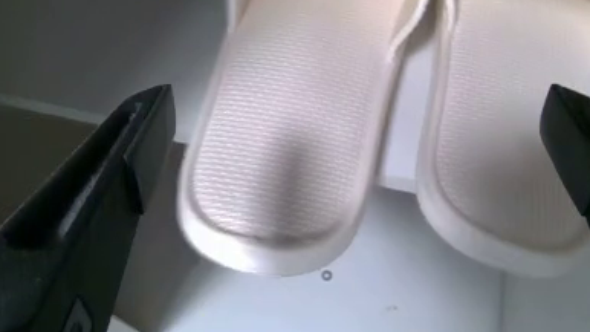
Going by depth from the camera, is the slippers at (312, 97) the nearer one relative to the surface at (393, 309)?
Yes
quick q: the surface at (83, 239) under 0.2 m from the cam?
Yes
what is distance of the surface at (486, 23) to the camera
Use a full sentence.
From the viewpoint of this photo, the surface at (486, 23) is 0.212 m away.
